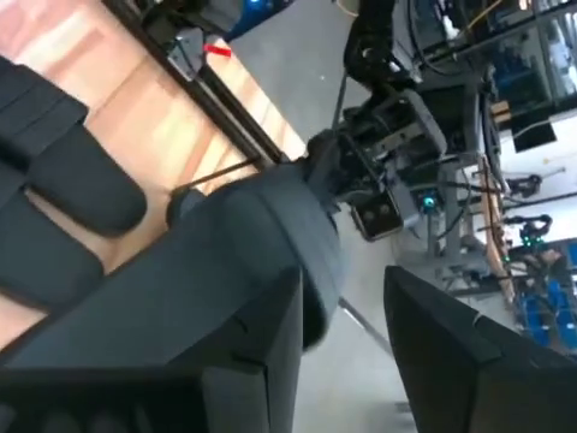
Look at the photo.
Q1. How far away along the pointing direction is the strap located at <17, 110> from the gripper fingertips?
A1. Around 30.4 cm

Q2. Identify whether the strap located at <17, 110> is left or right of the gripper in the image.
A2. Left

